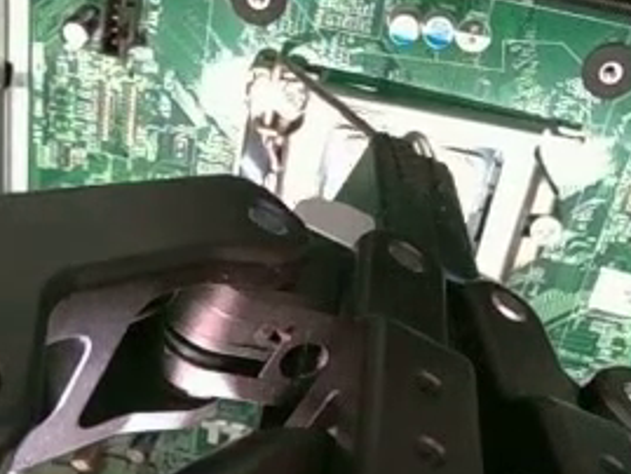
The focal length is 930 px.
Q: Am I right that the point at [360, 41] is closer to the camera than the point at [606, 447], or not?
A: no
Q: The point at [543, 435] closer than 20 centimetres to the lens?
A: yes
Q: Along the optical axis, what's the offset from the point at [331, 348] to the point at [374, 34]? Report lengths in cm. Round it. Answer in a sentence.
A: Compared with the point at [331, 348], the point at [374, 34] is farther from the lens by 9 centimetres.
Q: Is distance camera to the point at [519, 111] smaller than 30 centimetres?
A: yes
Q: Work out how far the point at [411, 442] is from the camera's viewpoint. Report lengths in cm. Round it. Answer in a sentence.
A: The z-distance from the camera to the point at [411, 442] is 8 centimetres.
